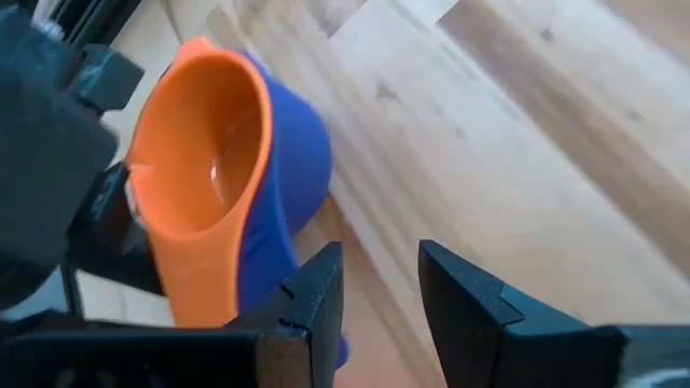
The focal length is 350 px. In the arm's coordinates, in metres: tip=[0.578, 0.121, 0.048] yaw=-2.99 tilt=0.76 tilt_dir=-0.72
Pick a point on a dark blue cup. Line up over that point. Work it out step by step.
Dark blue cup: at (297, 163)
Where the gripper would land: (433, 257)
Error right in the picture ≈ -0.039 m
Error up in the picture ≈ 0.036 m
Picture right, in the arm's axes = (cos(yaw), sin(yaw)) = (cos(-2.99), sin(-2.99)) = (-0.989, -0.151)
Picture up, in the arm's axes = (-sin(yaw), cos(yaw)) = (0.151, -0.989)
Move = error right × picture right + error up × picture up = -0.039 × (-0.989, -0.151) + 0.036 × (0.151, -0.989) = (0.044, -0.030) m
New position = tip + move = (0.578, 0.121) + (0.044, -0.030) = (0.622, 0.091) m
Distance to move = √(0.044² + (-0.030)²) = 0.053 m
Already lined up (within 0.02 m)? 0.053 ≥ 0.02, so no
